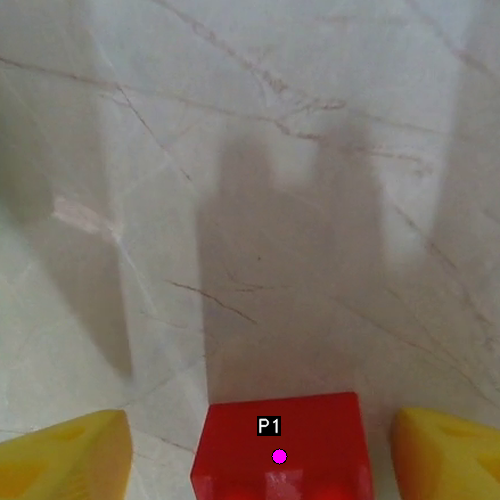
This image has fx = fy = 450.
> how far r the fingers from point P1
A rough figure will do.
14 mm
